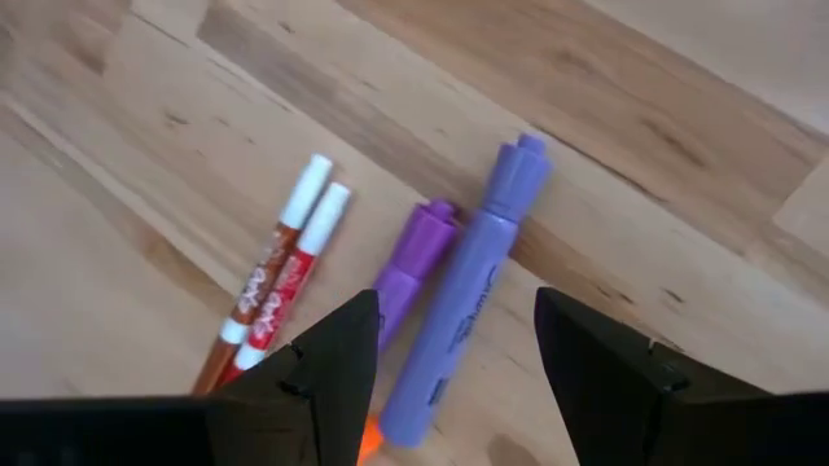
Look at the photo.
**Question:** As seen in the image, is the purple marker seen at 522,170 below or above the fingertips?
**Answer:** In the image, the purple marker seen at 522,170 is above the fingertips.

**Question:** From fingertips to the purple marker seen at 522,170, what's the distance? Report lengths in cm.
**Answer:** About 5.4 cm from the purple marker seen at 522,170.

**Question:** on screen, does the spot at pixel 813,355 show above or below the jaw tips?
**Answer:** The spot at pixel 813,355 appears below the jaw tips in the picture.

